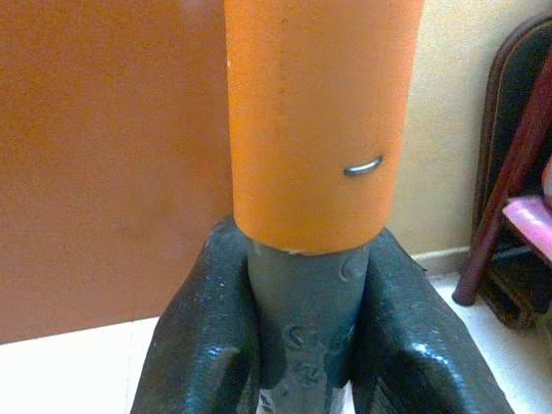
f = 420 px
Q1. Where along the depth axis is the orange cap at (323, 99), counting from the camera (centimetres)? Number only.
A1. 5.3

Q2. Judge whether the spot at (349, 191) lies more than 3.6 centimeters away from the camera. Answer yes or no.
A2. yes

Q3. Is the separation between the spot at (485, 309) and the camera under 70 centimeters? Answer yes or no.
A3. no

